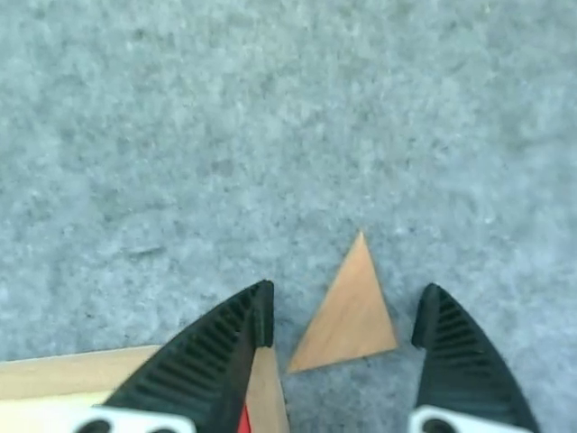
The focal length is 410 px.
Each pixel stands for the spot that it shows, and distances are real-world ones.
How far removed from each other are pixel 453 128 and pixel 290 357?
83mm

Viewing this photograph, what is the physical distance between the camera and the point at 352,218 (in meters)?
0.120

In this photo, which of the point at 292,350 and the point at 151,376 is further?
the point at 292,350

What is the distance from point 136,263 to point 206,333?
46 millimetres

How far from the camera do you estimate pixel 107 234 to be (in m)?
0.131

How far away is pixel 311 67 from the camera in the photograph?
11.7cm

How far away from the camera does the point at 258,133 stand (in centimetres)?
12.1

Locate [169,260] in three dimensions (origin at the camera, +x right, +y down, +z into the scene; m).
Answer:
(-0.041, 0.014, 0.129)

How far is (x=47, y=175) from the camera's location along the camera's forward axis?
131 mm

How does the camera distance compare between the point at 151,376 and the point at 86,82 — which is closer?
the point at 151,376

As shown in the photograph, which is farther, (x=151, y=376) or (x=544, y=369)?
(x=544, y=369)

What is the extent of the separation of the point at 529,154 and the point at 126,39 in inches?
4.76

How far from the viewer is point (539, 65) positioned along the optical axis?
10.8 centimetres

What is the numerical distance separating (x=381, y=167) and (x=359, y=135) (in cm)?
1.1

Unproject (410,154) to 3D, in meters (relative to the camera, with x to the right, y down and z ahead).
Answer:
(0.032, -0.018, 0.115)

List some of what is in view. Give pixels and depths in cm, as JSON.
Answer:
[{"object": "tan triangle", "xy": [347, 316], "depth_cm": 12.3}]

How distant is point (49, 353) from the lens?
0.139 m

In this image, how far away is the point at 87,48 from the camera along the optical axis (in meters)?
0.125
